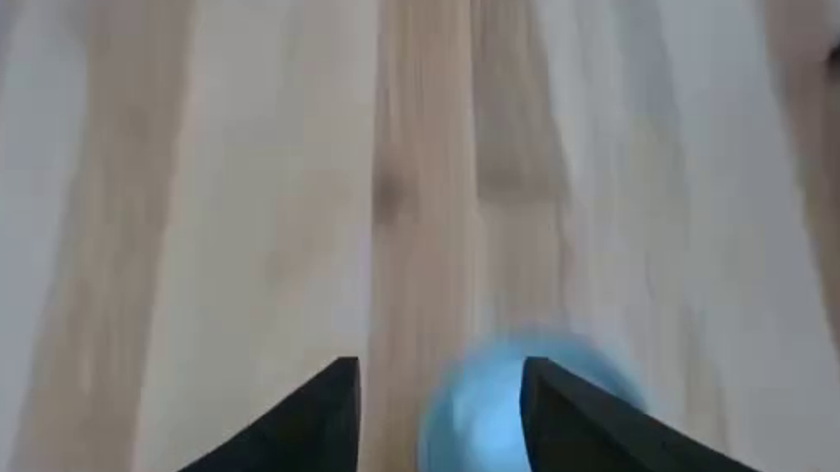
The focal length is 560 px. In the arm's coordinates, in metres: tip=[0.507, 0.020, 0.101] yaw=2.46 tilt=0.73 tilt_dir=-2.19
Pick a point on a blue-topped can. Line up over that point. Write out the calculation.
Blue-topped can: pixel (496, 447)
Where the gripper would land: (438, 441)
Error right in the picture ≈ 0.020 m
Error up in the picture ≈ -0.001 m
Picture right, in the arm's axes = (cos(yaw), sin(yaw)) = (cos(2.46), sin(2.46)) = (-0.777, 0.630)
Picture up, in the arm's axes = (-sin(yaw), cos(yaw)) = (-0.630, -0.777)
Move = error right × picture right + error up × picture up = 0.020 × (-0.777, 0.630) + (-0.001) × (-0.630, -0.777) = (-0.015, 0.013) m
Goal = tip + move = (0.507, 0.020) + (-0.015, 0.013) = (0.492, 0.033) m
Length of the move = √((-0.015)² + 0.013²) = 0.01985 m
Lined up before the move (within 0.02 m)? 0.01985 < 0.02, so yes
